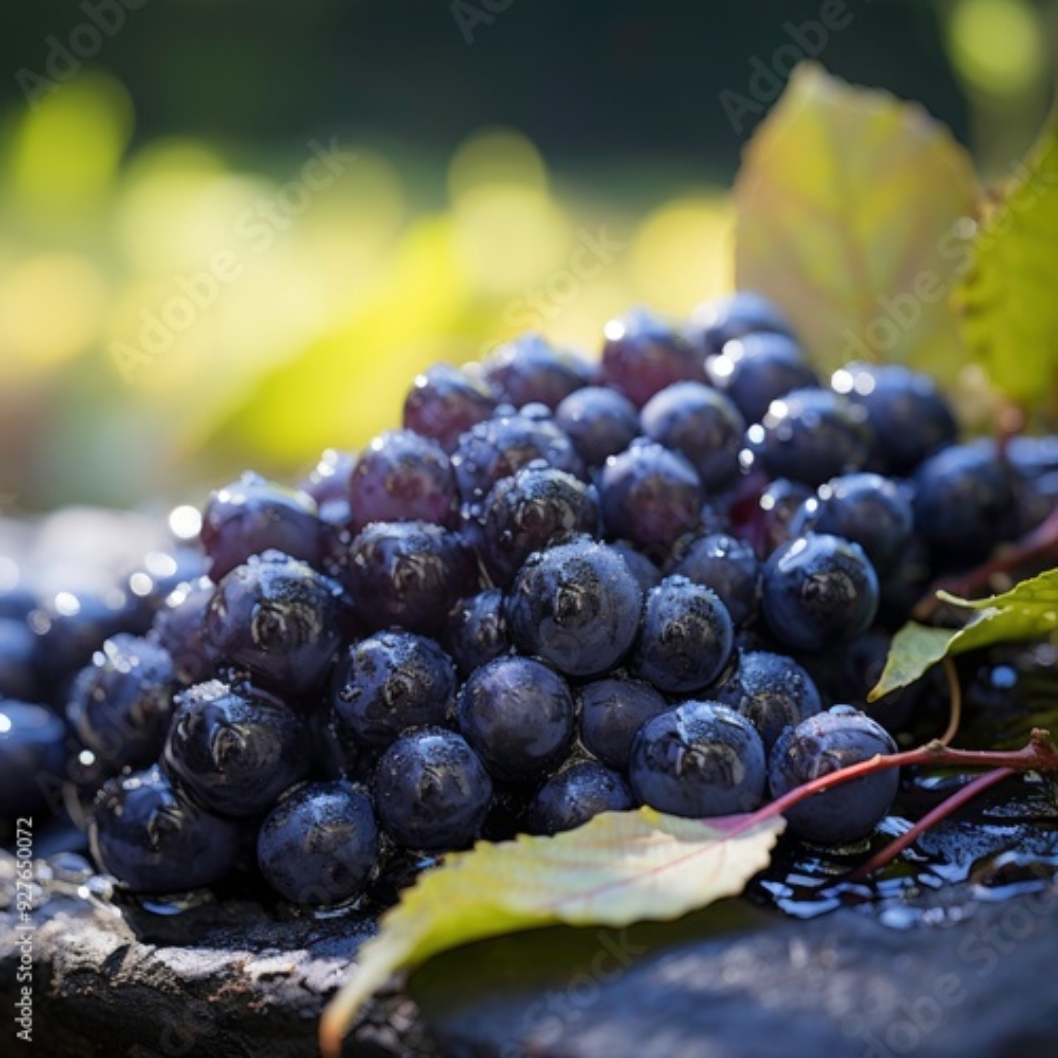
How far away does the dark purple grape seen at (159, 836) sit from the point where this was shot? 26.6 cm.
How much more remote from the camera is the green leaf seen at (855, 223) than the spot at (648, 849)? 9.4 cm.
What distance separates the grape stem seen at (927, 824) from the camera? 25.3 cm.
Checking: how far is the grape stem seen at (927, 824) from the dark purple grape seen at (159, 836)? 8.8 cm.
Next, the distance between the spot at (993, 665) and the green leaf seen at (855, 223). 7.6 cm.
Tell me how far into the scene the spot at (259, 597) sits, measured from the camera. 26.3 cm.
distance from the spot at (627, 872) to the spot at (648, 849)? 0.5 cm.
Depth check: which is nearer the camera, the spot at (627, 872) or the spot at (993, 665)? The spot at (627, 872).
